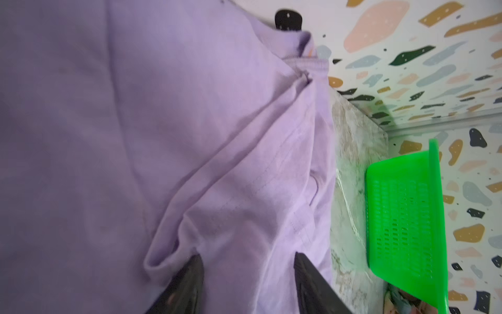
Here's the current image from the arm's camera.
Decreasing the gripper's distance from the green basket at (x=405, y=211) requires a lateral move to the right.
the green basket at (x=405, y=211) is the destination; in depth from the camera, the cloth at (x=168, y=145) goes farther
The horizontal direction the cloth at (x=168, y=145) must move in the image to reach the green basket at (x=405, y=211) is right.
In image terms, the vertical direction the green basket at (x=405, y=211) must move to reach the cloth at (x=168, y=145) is up.
